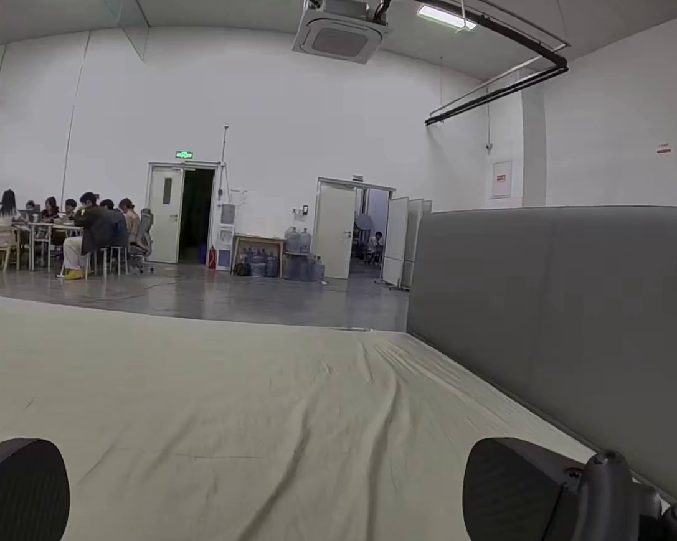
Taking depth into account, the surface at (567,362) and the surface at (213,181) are 23.2 feet apart.
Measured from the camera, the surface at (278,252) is 22.4 feet away.
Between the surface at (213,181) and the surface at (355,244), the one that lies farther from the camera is the surface at (355,244).
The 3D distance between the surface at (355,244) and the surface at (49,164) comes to 23.7 feet.
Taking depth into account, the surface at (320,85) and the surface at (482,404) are 25.2 feet apart.
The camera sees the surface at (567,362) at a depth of 2.3 feet.
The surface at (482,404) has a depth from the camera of 2.7 feet.
